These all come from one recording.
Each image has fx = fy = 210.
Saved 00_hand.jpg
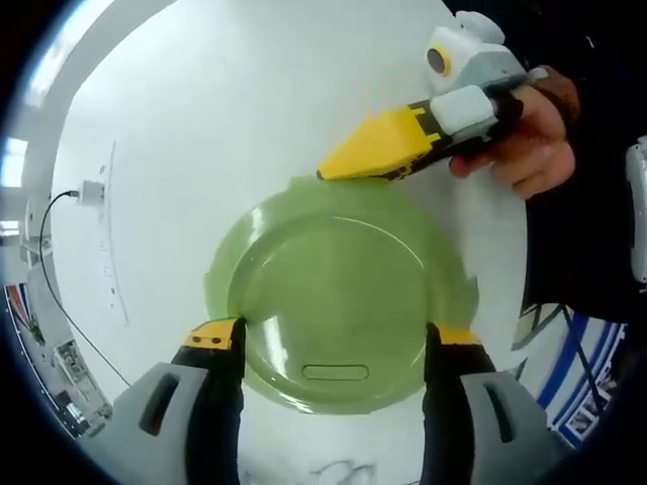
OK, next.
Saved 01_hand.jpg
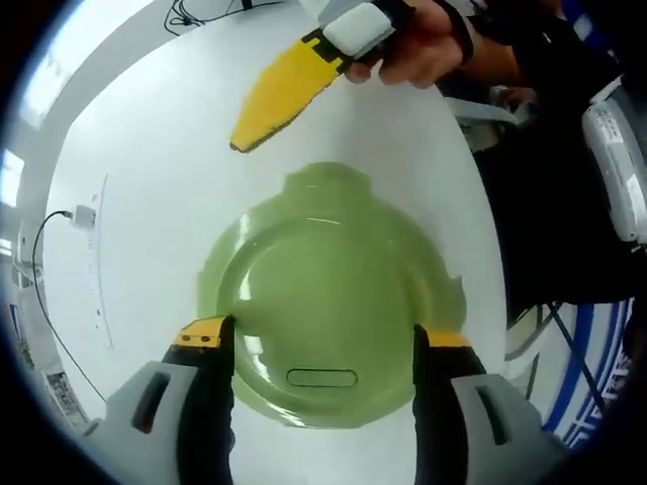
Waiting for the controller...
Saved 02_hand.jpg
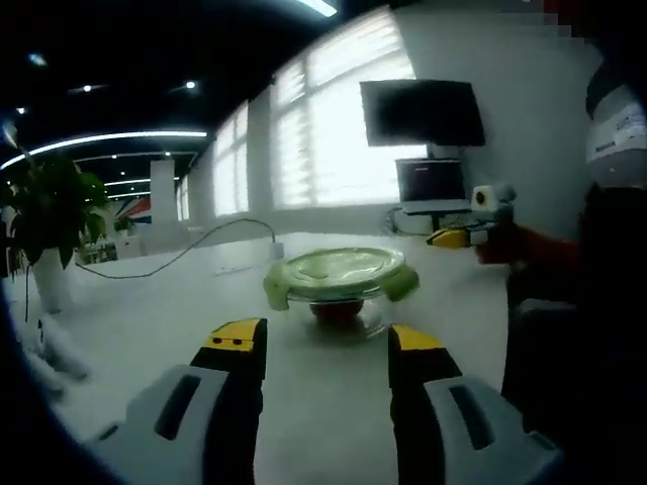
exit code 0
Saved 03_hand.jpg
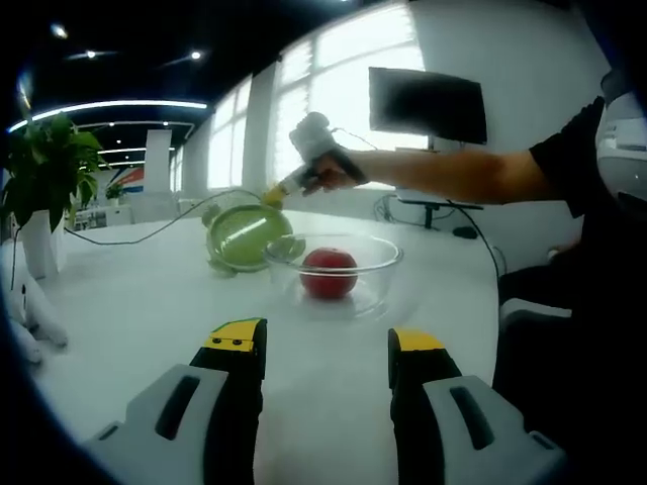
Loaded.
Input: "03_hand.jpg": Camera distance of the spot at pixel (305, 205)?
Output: 200.2 centimetres
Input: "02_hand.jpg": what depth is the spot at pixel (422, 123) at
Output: 87.4 centimetres
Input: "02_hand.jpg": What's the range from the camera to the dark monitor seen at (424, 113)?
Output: 86.1 centimetres
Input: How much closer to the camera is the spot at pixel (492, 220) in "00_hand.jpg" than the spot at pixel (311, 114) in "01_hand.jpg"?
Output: 3.9 centimetres
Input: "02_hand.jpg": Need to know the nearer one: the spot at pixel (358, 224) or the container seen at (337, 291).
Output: the container seen at (337, 291)
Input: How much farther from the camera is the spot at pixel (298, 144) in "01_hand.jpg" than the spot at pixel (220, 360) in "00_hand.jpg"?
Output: 14.7 centimetres
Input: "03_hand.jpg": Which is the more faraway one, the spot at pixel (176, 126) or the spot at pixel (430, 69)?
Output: the spot at pixel (176, 126)
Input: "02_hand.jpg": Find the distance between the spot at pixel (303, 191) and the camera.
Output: 208.7 centimetres
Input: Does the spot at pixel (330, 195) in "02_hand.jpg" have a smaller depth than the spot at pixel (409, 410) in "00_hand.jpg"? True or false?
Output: false
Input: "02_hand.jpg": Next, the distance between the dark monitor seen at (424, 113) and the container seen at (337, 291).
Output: 104.5 centimetres
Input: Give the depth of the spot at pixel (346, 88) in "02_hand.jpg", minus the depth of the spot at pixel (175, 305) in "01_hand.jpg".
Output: 140.7 centimetres
